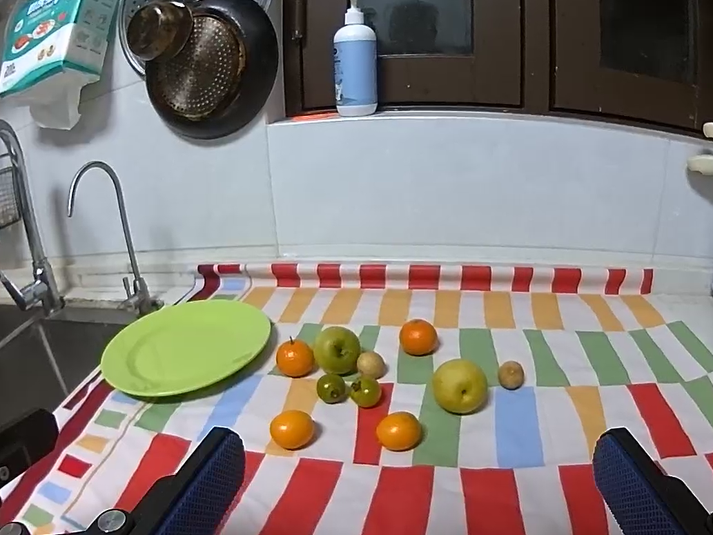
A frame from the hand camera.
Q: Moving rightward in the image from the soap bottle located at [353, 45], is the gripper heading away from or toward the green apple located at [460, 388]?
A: toward
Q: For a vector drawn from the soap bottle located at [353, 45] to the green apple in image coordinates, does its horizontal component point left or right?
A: right
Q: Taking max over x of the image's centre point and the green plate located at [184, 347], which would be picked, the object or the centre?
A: the centre
